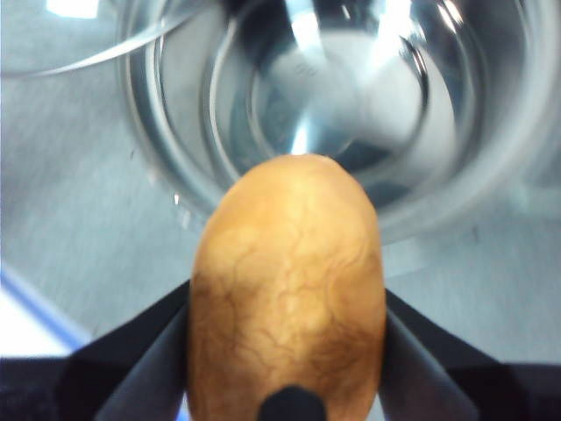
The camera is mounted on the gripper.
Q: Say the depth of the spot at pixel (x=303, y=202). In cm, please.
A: The spot at pixel (x=303, y=202) sits about 9.0 cm away.
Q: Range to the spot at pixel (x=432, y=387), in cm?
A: 8.3 cm.
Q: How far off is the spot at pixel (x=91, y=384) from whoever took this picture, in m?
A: Depth: 0.064 m.
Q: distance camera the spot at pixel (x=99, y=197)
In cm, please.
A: The spot at pixel (x=99, y=197) sits about 36.7 cm away.
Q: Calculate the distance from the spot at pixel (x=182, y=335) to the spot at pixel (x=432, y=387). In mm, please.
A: Best guess: 61 mm.
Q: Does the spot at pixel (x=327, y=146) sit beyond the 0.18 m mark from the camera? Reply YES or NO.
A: YES.
